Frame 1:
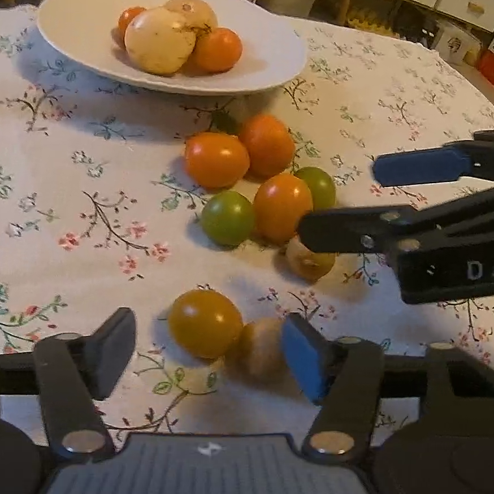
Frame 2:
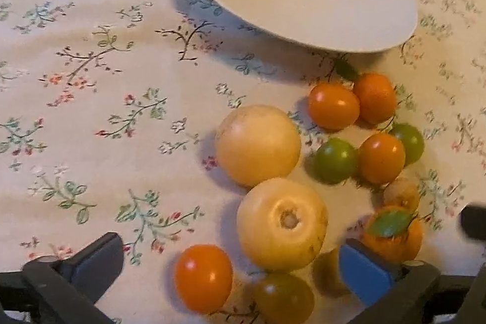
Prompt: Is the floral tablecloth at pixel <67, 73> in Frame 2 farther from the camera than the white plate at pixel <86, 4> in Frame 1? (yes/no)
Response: No.

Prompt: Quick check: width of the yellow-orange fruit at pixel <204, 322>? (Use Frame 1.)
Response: 3.1cm.

